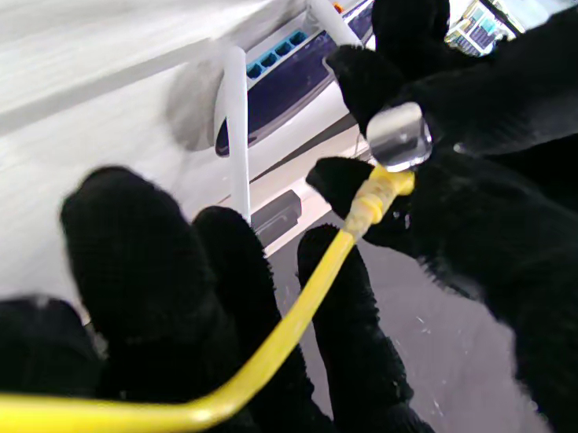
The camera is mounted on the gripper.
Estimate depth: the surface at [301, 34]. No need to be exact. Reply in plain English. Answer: Relative to the camera, the surface at [301, 34] sits at a depth of 32 cm.
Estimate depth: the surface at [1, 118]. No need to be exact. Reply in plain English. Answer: Relative to the camera, the surface at [1, 118] sits at a depth of 20 cm.
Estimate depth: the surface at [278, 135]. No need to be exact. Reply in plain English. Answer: Relative to the camera, the surface at [278, 135] sits at a depth of 52 cm.
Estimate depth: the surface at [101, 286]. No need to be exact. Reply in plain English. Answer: Relative to the camera, the surface at [101, 286] sits at a depth of 7 cm.
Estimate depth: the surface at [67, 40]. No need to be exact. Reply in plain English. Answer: Relative to the camera, the surface at [67, 40] sits at a depth of 19 cm.
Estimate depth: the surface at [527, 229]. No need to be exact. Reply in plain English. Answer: Relative to the camera, the surface at [527, 229] sits at a depth of 6 cm.
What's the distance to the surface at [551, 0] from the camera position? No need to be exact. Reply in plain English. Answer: Measured from the camera, the surface at [551, 0] is 152 cm away.
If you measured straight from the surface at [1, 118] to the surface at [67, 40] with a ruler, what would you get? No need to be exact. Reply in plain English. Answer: A string stretched from the surface at [1, 118] to the surface at [67, 40] would measure 5 cm.
